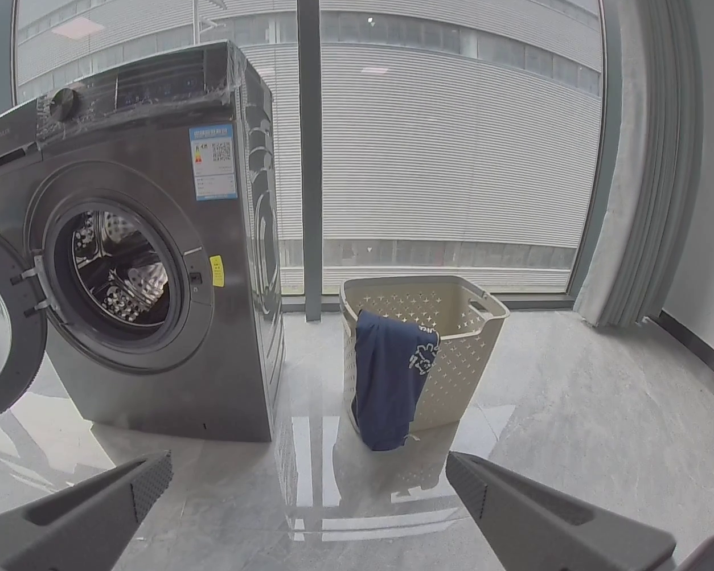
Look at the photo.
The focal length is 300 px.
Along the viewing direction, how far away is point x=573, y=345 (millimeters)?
1188 millimeters

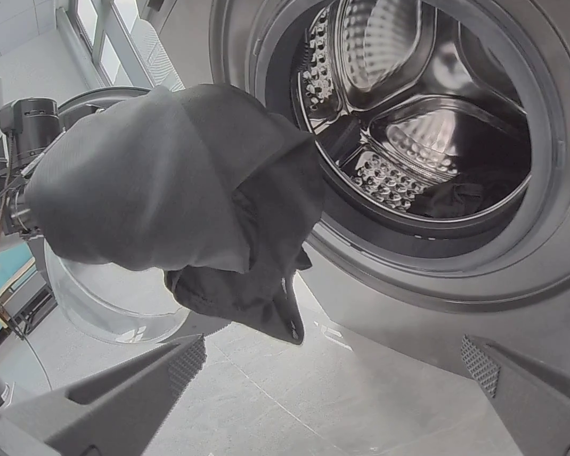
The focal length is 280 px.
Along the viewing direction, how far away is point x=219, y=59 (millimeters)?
301 millimeters

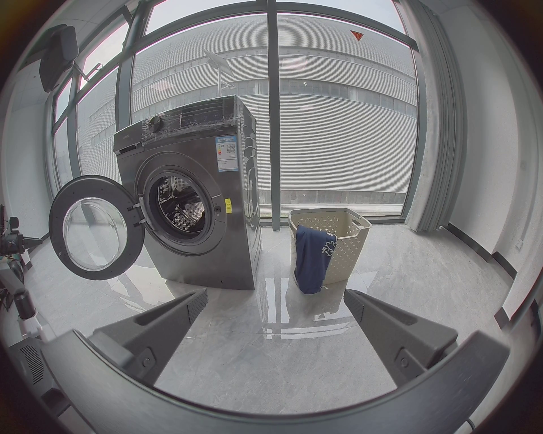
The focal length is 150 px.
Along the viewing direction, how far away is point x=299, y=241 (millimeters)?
553 millimeters

